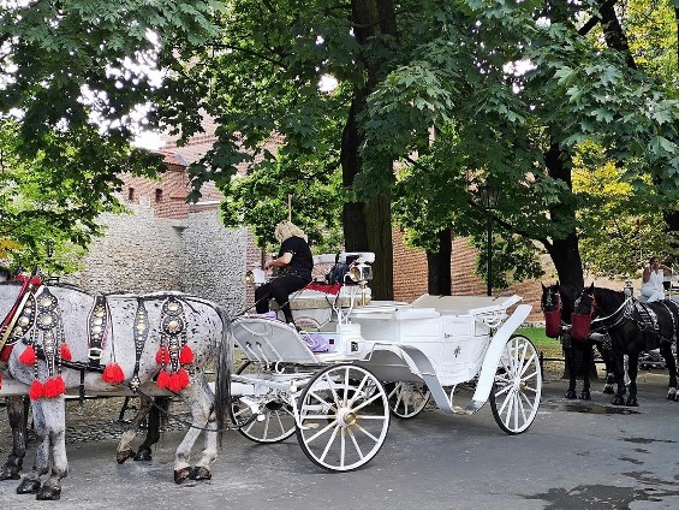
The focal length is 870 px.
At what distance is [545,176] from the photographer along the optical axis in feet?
51.1

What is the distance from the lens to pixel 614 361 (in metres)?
14.2

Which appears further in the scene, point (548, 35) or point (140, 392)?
point (548, 35)

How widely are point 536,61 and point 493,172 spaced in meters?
2.09

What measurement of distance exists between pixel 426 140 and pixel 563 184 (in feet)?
13.6

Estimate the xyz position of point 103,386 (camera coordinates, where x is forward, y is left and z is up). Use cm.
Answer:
(822, 219, -122)

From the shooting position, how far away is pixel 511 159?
12217mm

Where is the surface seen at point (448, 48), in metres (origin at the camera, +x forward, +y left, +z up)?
(11.15, -1.41, 2.66)

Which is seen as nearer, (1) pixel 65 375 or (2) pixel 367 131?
(1) pixel 65 375

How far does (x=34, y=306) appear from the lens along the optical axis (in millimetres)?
7848

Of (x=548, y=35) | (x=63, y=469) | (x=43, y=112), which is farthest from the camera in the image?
(x=43, y=112)

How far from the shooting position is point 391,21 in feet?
45.1

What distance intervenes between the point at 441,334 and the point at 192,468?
326 cm

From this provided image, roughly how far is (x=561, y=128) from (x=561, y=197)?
5.44 metres

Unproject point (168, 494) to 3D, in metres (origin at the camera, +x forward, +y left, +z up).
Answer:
(7.87, 1.52, -2.13)

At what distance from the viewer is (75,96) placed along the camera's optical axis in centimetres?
1275

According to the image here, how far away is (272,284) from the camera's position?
969 cm

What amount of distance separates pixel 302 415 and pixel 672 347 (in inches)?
398

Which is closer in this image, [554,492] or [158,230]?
[554,492]

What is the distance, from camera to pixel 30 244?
16929 mm

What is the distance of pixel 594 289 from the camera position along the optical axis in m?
14.1

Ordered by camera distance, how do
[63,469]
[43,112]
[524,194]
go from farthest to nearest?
[524,194]
[43,112]
[63,469]

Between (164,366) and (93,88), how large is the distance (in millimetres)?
6683
